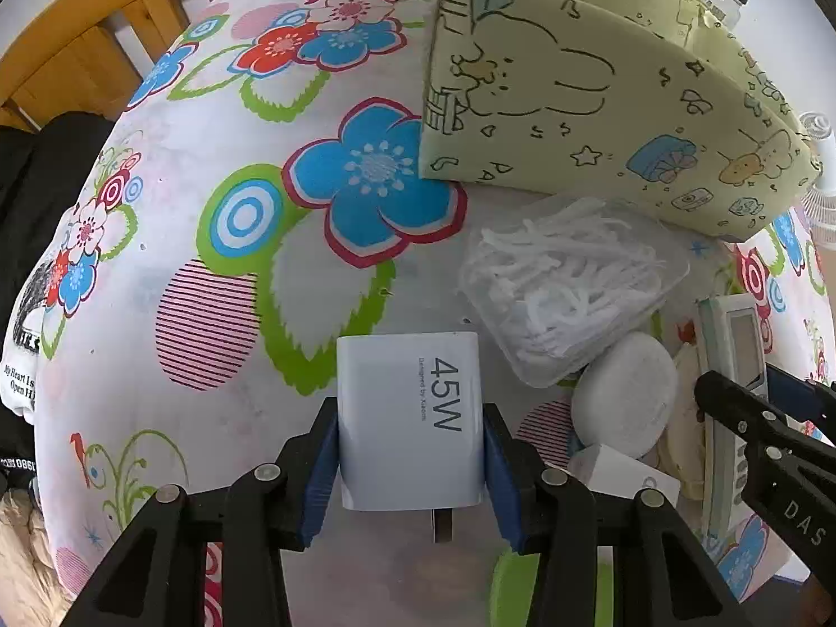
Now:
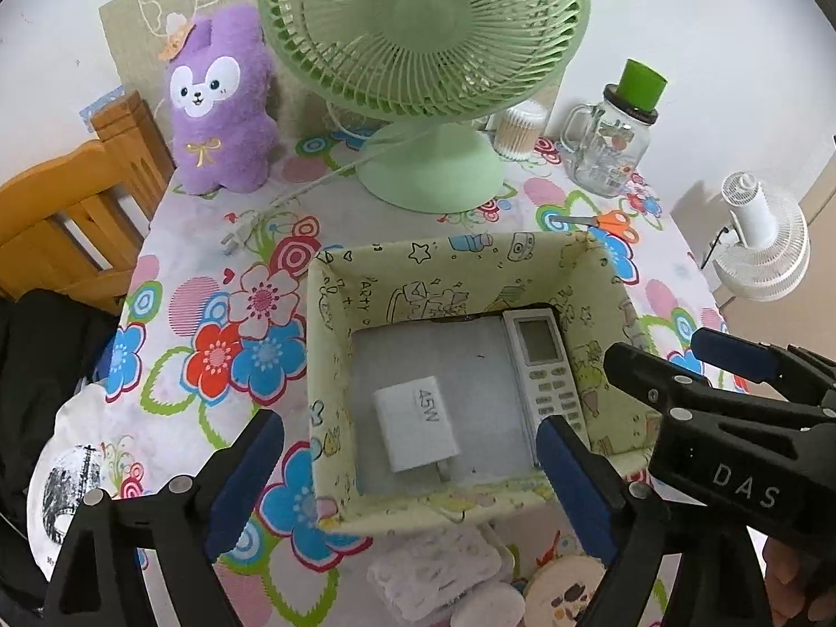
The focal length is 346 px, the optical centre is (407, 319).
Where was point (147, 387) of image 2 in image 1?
[182, 82]
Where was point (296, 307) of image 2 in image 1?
[390, 13]
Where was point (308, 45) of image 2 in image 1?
out of view
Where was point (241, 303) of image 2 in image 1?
[323, 13]
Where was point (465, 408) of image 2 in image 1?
hidden
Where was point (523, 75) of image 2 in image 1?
out of view
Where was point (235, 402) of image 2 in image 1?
[295, 73]
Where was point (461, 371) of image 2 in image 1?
hidden
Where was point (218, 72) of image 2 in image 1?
out of view
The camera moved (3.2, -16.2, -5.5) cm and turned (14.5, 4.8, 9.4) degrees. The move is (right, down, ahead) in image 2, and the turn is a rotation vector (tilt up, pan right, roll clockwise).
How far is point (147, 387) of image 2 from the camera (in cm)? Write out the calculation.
In image 1: (182, 82)
Lens distortion: too large to triangulate
Estimated depth ≈ 24.4 cm
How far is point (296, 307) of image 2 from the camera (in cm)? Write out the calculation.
In image 1: (390, 13)
Lens distortion: too large to triangulate
Estimated depth ≈ 29.0 cm
